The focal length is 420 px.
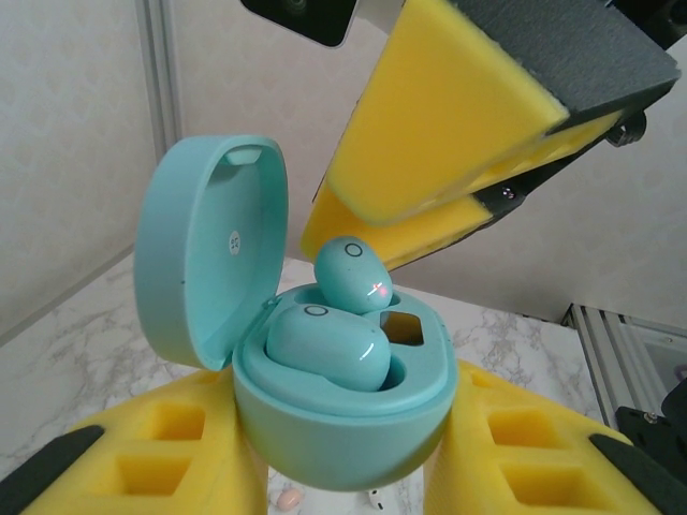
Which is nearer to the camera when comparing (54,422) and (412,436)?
(412,436)

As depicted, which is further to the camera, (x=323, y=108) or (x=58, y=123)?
(x=323, y=108)

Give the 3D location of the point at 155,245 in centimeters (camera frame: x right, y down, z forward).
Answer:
(-2.7, -0.2, 6.2)

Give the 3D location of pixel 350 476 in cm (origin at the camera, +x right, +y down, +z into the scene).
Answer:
(0.2, 3.4, 6.5)

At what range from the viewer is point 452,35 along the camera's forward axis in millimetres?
66

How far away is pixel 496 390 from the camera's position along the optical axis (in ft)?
0.250

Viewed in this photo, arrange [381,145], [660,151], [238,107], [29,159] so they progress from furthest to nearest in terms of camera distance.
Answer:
1. [238,107]
2. [660,151]
3. [29,159]
4. [381,145]

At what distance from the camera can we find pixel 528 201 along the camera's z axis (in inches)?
24.76

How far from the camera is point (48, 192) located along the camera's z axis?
541mm

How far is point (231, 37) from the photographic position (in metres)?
0.627

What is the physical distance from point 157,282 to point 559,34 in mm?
78

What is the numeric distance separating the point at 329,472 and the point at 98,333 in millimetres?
557

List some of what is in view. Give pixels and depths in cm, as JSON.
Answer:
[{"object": "open case", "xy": [323, 424], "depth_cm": 5.7}]

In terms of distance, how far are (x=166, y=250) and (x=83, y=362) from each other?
522mm

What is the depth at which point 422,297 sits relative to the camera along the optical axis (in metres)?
0.665

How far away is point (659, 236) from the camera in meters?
0.606

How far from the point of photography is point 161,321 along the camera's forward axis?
0.066 metres

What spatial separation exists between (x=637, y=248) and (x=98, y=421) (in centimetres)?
73.8
